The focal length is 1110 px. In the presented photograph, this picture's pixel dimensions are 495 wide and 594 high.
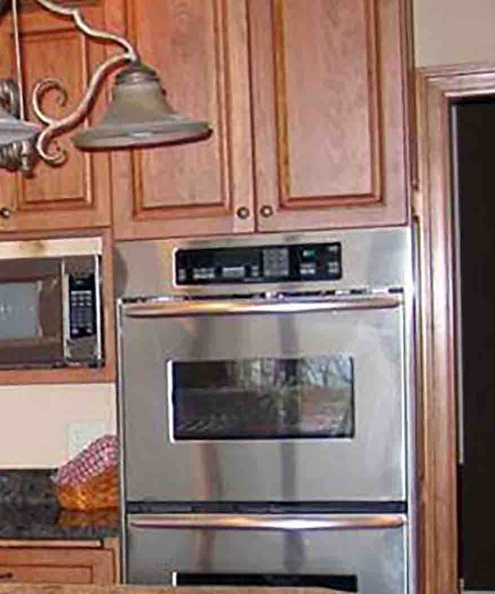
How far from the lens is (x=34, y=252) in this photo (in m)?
3.16

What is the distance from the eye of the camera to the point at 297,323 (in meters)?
2.91

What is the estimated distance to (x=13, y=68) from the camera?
125 inches

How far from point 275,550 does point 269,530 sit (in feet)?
0.19

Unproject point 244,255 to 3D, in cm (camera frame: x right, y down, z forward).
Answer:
(-1, -11, 297)

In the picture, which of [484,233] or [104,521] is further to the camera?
[484,233]

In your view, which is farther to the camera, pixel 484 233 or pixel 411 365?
pixel 484 233

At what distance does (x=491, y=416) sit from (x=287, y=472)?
2.45 m

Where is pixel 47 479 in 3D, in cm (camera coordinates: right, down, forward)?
(-63, 58, 350)

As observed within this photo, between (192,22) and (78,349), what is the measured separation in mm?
951

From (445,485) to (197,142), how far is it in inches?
48.9

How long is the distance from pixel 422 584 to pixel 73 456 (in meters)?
1.19

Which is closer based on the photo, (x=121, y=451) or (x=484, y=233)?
(x=121, y=451)

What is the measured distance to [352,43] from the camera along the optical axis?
2924 mm

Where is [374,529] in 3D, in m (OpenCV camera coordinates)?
(0.33, 0.60, 2.87)

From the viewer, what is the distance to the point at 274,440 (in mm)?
2925

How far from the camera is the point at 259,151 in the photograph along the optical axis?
9.81 feet

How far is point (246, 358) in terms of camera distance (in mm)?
2945

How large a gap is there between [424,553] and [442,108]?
130cm

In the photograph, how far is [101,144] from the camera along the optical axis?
2081mm

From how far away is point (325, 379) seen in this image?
2.91 meters
